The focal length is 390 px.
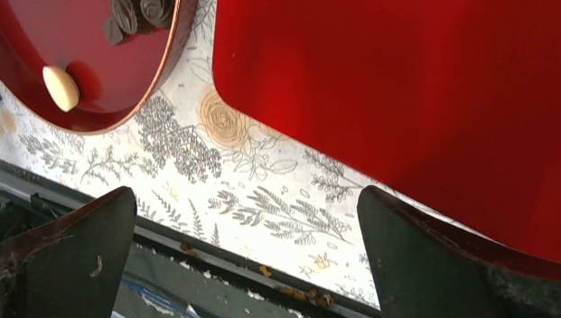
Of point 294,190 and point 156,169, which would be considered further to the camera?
point 156,169

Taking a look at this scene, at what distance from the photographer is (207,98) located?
9.82 inches

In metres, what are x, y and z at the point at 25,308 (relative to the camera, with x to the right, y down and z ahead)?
(-0.050, 0.030, 0.074)

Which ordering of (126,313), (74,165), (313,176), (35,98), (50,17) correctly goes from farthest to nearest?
(126,313), (74,165), (35,98), (50,17), (313,176)

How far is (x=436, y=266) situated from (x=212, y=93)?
0.606 feet

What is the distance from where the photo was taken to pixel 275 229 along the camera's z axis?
0.264 meters

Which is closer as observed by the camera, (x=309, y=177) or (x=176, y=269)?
(x=309, y=177)

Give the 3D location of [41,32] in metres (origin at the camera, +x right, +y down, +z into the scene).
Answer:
(-0.205, -0.108, 0.313)

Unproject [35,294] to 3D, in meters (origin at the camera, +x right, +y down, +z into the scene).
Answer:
(-0.050, 0.028, 0.077)

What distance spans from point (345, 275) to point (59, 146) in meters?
0.304

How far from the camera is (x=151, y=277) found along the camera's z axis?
0.377 metres

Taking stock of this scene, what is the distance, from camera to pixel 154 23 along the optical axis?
223mm

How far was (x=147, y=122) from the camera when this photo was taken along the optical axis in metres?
0.290

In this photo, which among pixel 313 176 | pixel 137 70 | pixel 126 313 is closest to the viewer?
pixel 313 176

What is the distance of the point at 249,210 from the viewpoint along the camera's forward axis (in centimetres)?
27.0

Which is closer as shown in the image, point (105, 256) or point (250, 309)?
point (105, 256)

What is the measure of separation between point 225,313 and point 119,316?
189 millimetres

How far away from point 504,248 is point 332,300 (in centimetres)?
19.3

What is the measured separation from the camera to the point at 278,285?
0.292 m

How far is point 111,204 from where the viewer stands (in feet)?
0.392

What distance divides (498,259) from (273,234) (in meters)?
0.195

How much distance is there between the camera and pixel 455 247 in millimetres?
89

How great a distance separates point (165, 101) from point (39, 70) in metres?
0.159
